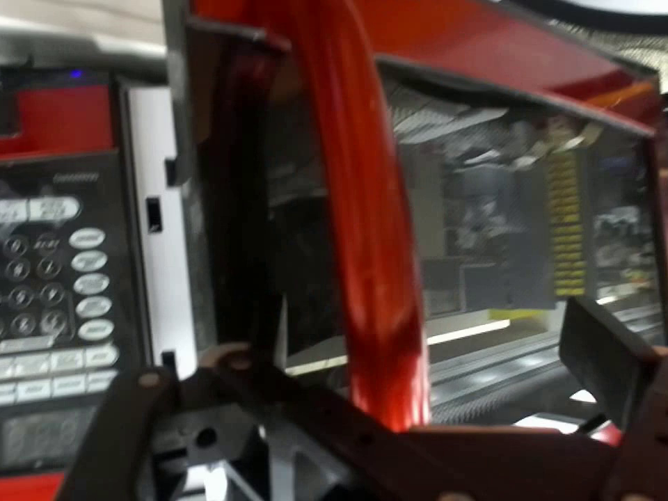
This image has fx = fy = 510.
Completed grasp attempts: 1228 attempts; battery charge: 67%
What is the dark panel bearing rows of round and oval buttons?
It is the control panel of a microwave oven.

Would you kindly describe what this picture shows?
The picture shows a close, tilted view of a red microwave oven with a dark, reflective door and a control panel of buttons, with black gripper parts in the foreground.

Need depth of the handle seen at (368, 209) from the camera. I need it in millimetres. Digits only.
132

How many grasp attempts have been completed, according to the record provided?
A total of 1228 grasp attempts have been completed.

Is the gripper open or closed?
The gripper is open.

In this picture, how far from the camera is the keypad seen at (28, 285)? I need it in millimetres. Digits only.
331

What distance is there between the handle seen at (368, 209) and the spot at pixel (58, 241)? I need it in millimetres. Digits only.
279

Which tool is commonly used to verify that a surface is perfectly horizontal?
A spirit level.

